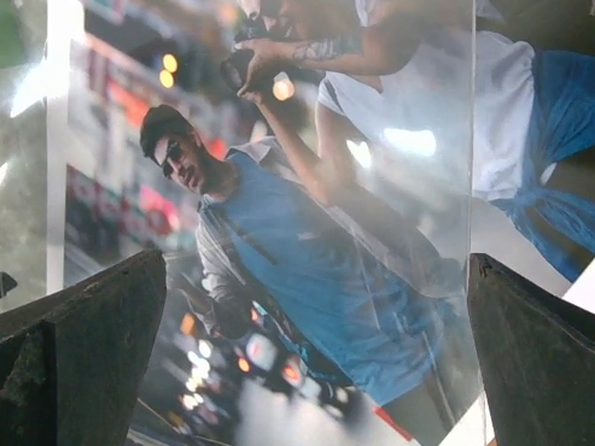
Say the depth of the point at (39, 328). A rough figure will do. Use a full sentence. The z-distance from the camera to the point at (39, 328) is 4 inches.
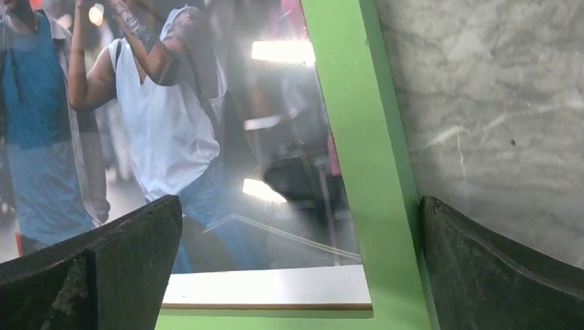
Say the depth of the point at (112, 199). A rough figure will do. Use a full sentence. The z-distance from the camera to the point at (112, 199) is 9 inches.
